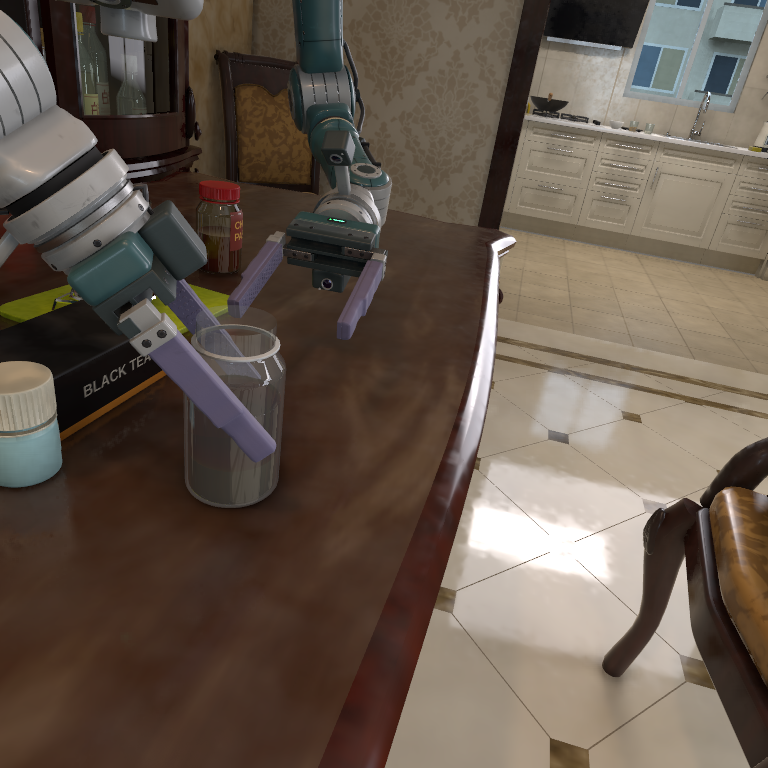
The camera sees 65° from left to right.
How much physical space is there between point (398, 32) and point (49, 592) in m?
2.839

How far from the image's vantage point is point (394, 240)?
45.29 inches

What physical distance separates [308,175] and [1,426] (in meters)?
2.624

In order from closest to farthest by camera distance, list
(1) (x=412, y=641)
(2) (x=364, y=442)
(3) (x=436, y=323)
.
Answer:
(1) (x=412, y=641)
(2) (x=364, y=442)
(3) (x=436, y=323)

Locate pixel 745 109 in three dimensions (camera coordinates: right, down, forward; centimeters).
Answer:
(294.9, -223.9, 494.0)

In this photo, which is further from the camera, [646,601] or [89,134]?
[646,601]

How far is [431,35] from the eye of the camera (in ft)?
8.564

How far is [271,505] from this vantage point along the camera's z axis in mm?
426

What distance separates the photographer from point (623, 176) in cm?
483.3

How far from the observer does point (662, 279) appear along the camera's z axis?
4426 mm

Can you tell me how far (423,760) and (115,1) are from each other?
1166mm

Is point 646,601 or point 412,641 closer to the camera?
point 412,641

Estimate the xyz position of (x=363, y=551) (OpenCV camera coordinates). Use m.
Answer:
(-0.013, 0.110, 0.398)

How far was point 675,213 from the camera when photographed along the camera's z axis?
15.932 ft

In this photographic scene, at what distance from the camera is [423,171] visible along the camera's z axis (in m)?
2.853

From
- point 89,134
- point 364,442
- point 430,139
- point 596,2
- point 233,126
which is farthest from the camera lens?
point 596,2

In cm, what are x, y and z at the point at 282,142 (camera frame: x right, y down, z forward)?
(-44.7, -106.4, 266.9)

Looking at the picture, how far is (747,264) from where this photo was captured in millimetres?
4945

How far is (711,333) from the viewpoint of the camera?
3.452 meters

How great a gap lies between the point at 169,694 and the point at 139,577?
0.081 meters

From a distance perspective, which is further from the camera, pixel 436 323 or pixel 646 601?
pixel 646 601

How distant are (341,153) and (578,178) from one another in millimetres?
4895

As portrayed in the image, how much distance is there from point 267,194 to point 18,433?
1.080m
